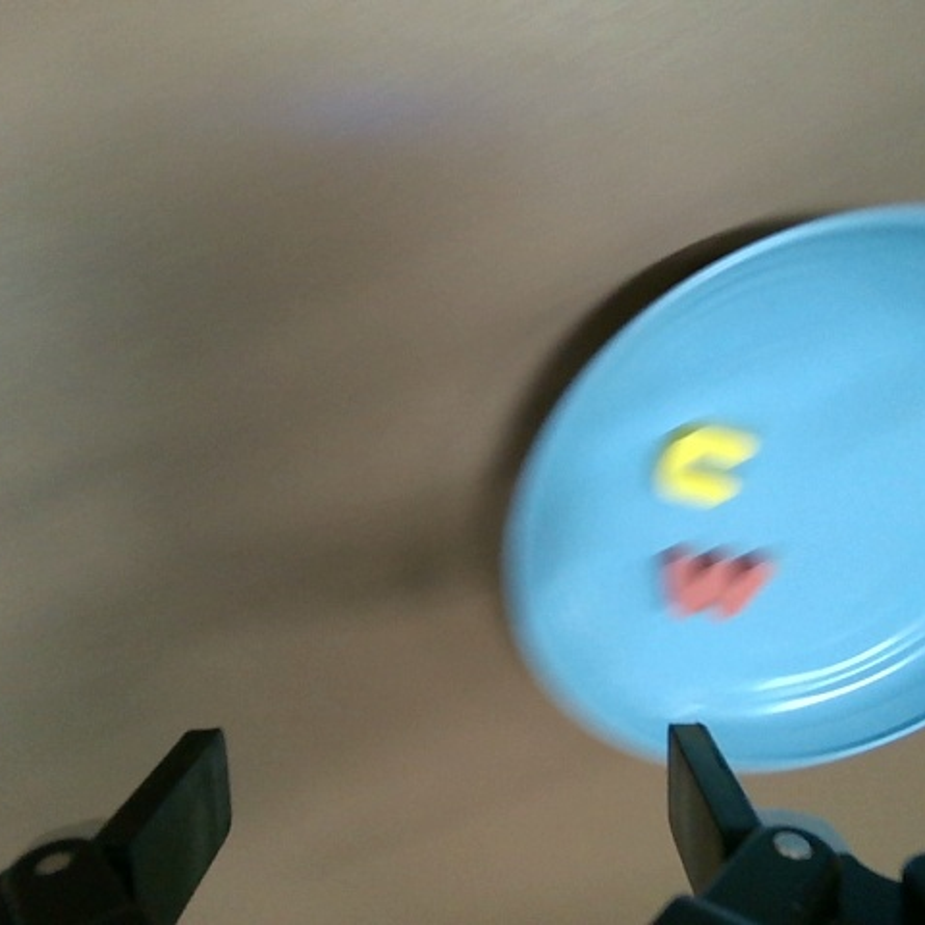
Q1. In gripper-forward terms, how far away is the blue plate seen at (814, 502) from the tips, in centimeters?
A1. about 8.6 centimeters

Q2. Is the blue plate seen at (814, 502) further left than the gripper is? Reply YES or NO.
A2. NO

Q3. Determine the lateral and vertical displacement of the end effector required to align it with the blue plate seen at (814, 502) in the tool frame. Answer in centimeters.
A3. 11.6 centimeters right, 3.8 centimeters up

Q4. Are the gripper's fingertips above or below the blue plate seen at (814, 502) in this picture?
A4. below

